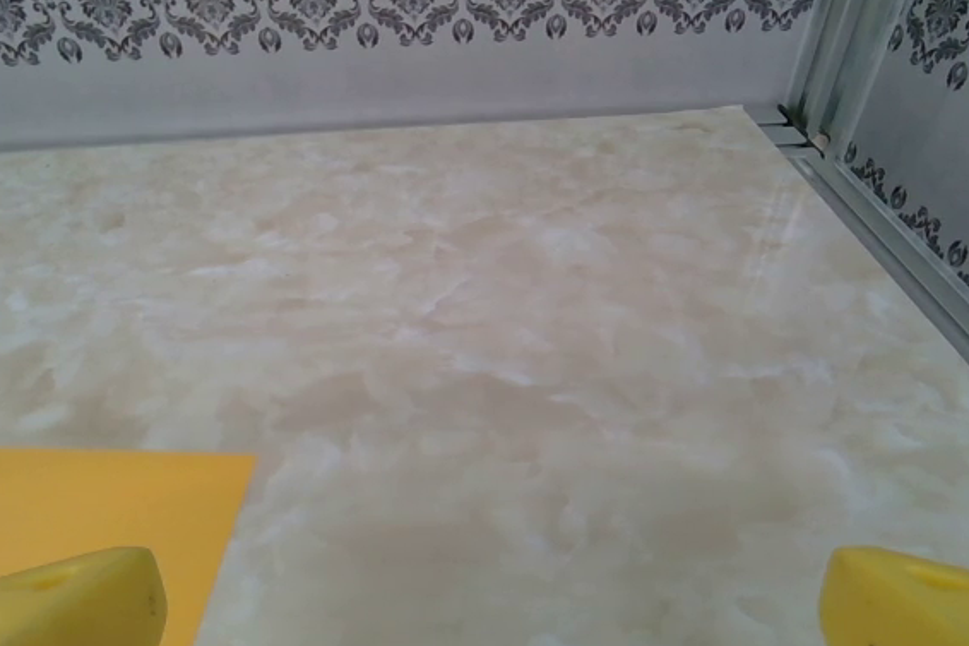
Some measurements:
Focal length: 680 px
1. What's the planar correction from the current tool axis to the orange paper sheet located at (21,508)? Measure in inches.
left: 5.9 inches, down: 2.8 inches
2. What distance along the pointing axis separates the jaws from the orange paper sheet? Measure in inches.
around 3.8 inches
